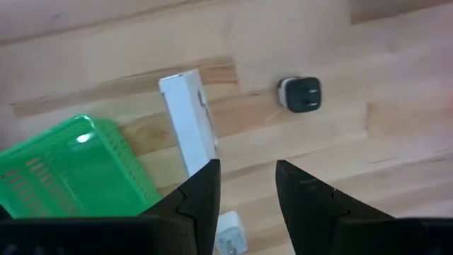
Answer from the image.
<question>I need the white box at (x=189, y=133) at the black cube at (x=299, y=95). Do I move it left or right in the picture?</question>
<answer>Right.</answer>
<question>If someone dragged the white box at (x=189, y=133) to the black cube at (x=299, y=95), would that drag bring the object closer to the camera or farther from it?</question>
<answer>Farther.</answer>
